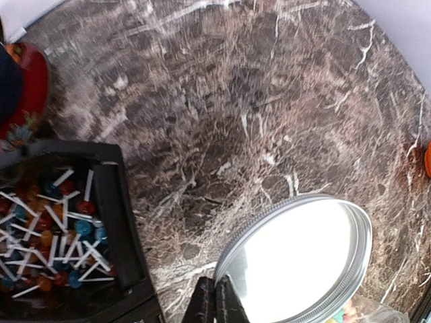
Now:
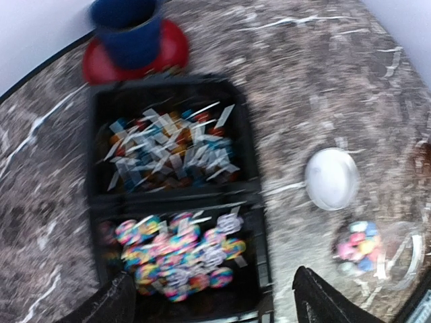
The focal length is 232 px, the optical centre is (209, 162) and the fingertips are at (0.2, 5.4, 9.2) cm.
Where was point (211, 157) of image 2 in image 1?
[78, 249]
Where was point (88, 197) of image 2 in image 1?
out of view
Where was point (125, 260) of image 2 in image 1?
out of view
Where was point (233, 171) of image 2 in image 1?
[109, 269]
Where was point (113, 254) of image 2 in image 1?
out of view
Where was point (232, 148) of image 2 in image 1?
[105, 232]
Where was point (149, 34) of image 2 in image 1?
out of view
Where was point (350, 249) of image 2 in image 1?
out of view
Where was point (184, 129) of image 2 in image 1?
[44, 212]
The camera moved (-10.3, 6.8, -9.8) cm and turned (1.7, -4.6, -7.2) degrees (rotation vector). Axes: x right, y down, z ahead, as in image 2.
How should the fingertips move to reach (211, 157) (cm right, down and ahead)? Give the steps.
In image 1: (78, 249)
Lens distortion: too large to triangulate
Depth ~ 26.4 cm
Right of the camera = (x - centre x) * depth / focal length = (211 - 209) * 26.4 / 232 = 0.2 cm
Down from the camera = (y - centre y) * depth / focal length = (157 - 162) * 26.4 / 232 = -0.6 cm
From the fingertips = (right, down, depth) - fingertips = (0.2, -0.6, 26.4) - (0.2, 5.4, 9.2) = (0.0, -6.0, 17.2) cm
Would closing now pinch that exact spot? no
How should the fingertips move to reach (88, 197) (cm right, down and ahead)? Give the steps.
In image 1: out of view, so can't triangulate
Depth ~ 18.6 cm
Right of the camera ~ -10.8 cm
Down from the camera ~ 3.1 cm
From the fingertips = (right, down, depth) - fingertips = (-10.8, 3.1, 18.6) - (0.2, 5.4, 9.2) = (-11.0, -2.3, 9.4) cm
Would closing now pinch that exact spot? no
